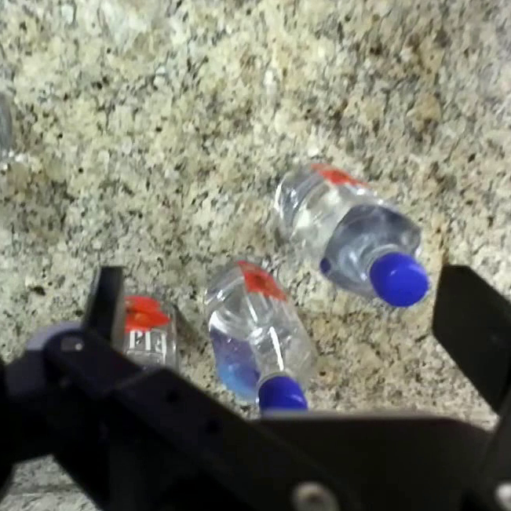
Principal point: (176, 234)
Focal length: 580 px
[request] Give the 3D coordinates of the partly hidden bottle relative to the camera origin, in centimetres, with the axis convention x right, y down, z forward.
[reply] [-1.9, 8.4, 44.2]
